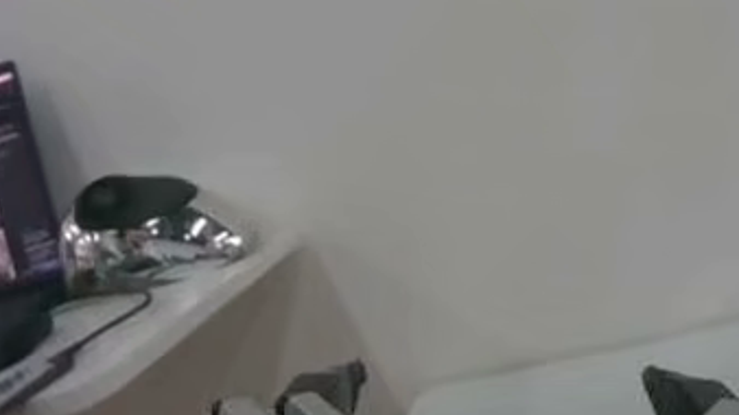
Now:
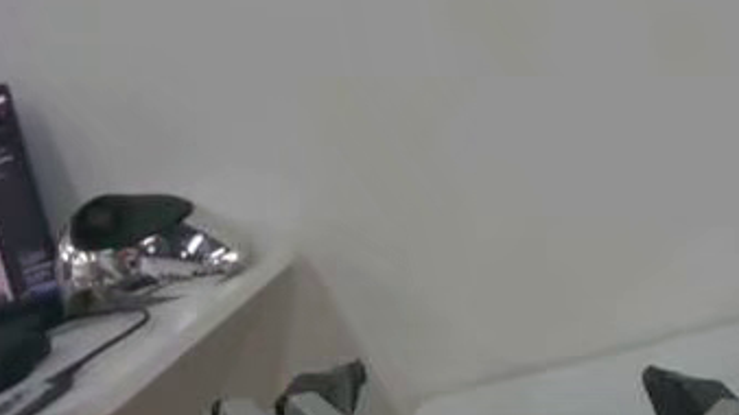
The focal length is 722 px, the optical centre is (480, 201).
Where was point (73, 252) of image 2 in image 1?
[76, 232]
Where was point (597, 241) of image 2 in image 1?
[602, 236]
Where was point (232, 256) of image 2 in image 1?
[236, 240]
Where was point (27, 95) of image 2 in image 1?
[34, 71]
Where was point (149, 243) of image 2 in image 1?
[153, 225]
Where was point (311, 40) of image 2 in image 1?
[320, 26]
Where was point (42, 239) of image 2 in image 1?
[46, 217]
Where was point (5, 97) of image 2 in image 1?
[11, 74]
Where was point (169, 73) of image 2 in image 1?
[177, 55]
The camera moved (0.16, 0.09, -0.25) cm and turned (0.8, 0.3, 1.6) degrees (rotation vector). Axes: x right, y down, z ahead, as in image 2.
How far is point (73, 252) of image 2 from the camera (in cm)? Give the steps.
Same point in image 1: (76, 232)
Lens distortion: small
Corrected for the turn = (76, 232) rotated by (-0.8, -0.3, -1.6) degrees = (72, 254)
Shift in y = 254 - 252 = 2 px, too small to triangulate
Depth by eye ≈ 72.7 cm
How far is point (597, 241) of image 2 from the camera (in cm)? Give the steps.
Same point in image 1: (602, 236)
Lens distortion: small
Corrected for the turn = (602, 236) rotated by (-0.8, -0.3, -1.6) degrees = (599, 243)
Shift in x = 599 - 597 = 2 px, too small to triangulate
Depth by eye ≈ 74.3 cm
